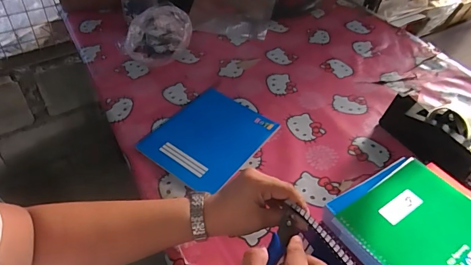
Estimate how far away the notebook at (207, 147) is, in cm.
76.3
